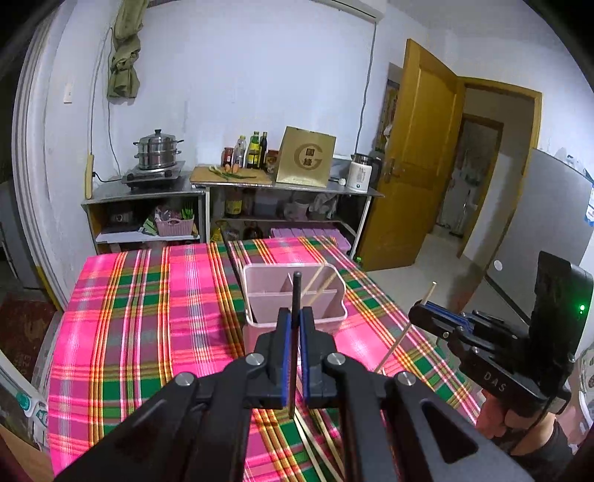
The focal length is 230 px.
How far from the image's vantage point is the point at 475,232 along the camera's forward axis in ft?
7.548

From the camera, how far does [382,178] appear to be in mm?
1424

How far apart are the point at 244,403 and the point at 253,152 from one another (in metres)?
1.555

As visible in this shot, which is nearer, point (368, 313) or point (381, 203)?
point (368, 313)

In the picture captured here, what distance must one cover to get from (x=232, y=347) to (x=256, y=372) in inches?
12.75

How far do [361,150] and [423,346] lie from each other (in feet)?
5.471

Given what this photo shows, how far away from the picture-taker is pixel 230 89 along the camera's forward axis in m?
1.156

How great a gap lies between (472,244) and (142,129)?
3.689 m

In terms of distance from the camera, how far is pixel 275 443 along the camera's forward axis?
231 millimetres

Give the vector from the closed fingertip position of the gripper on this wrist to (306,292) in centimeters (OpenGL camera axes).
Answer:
(1.9, -2.1, -20.6)

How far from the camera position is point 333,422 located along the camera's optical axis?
10.60 inches

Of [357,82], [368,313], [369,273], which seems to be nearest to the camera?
[368,313]

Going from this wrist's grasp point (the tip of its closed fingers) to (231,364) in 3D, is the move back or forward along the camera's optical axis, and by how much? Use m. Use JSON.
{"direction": "back", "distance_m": 0.056}

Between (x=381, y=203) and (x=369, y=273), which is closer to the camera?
(x=381, y=203)

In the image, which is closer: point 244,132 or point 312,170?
point 312,170

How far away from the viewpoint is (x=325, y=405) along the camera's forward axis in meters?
0.067

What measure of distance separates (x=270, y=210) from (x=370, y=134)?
1.042m

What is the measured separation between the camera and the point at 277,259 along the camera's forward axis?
0.616 meters

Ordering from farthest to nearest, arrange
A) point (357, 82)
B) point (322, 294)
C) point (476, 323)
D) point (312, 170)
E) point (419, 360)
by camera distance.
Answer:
point (357, 82) → point (312, 170) → point (419, 360) → point (322, 294) → point (476, 323)

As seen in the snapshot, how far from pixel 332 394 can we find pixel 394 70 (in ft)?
7.140

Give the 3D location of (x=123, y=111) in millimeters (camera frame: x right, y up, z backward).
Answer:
(-1121, 948, -959)

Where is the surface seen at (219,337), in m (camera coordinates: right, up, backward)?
(-0.133, -0.147, -0.374)

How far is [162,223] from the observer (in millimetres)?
1075

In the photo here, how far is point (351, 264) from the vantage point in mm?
652

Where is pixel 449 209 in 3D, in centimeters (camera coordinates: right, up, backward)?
(259.6, 76.4, -313.1)

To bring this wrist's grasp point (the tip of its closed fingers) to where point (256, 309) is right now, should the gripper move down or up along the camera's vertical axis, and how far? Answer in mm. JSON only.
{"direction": "down", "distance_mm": 45}

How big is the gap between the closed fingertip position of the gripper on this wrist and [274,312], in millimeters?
213
